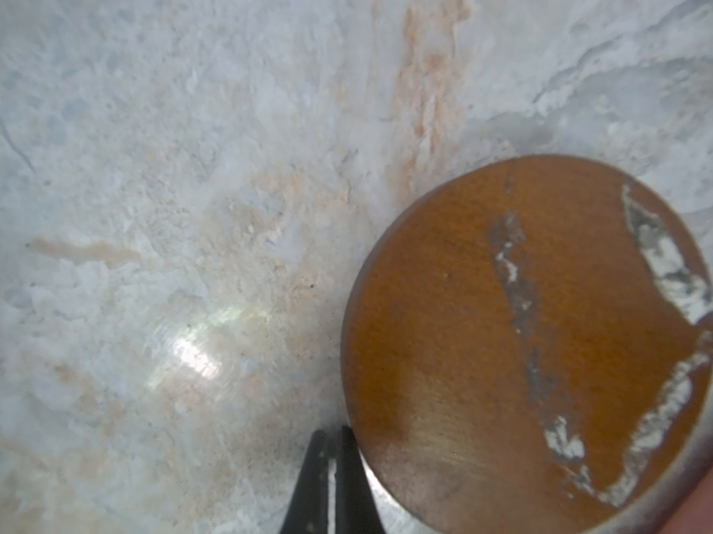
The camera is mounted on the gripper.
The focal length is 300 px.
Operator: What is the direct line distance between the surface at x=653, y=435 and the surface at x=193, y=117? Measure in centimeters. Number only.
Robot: 14.7
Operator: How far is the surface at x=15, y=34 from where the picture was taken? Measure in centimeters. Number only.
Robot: 7.2
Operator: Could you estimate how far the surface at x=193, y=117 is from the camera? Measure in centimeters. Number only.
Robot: 8.1
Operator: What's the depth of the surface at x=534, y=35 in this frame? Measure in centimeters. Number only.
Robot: 9.4
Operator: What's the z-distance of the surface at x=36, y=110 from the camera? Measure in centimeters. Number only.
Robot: 7.5
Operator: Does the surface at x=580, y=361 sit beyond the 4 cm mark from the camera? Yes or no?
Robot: Yes
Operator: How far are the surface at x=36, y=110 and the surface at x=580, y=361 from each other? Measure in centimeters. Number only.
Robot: 15.9
